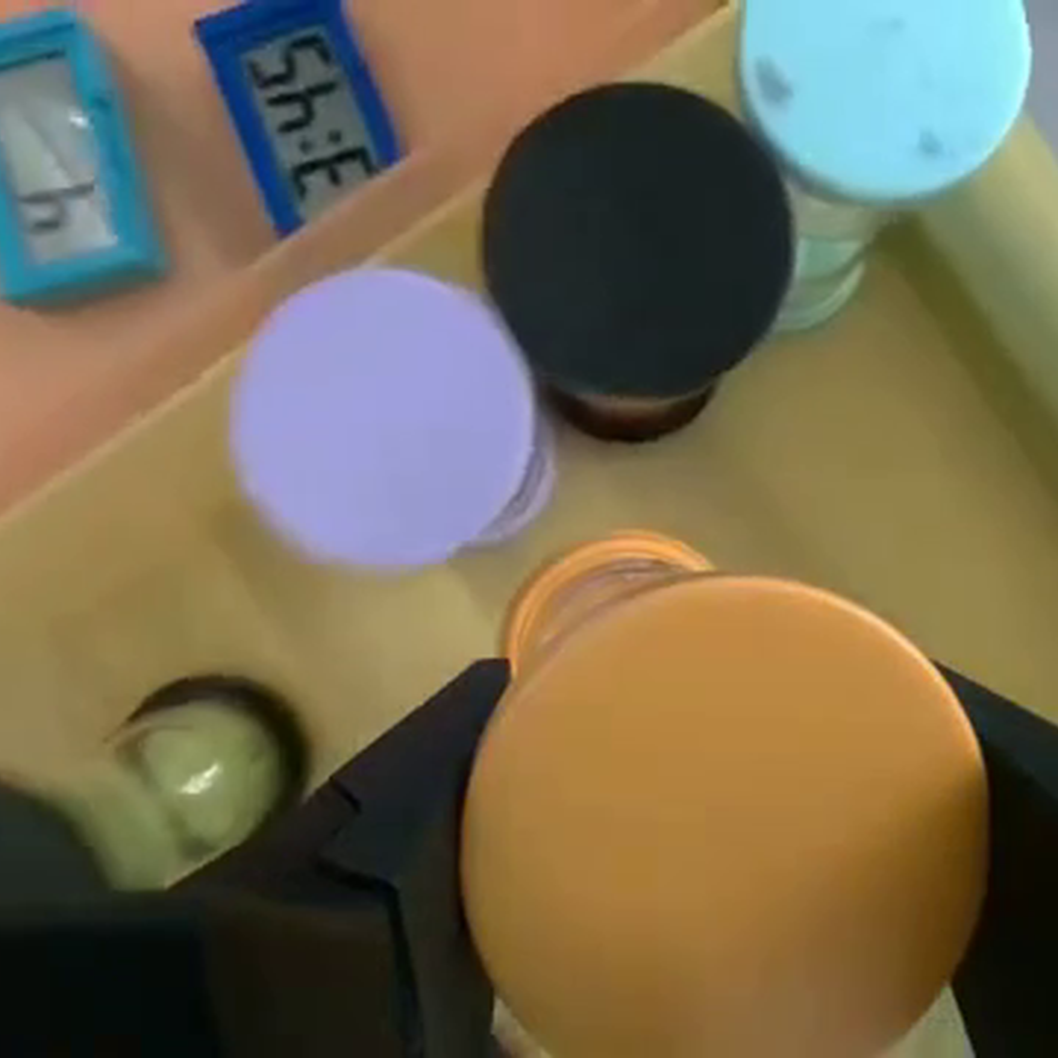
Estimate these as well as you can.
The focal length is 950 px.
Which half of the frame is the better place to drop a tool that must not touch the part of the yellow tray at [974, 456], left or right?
left
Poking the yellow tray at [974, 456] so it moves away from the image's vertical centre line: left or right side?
left
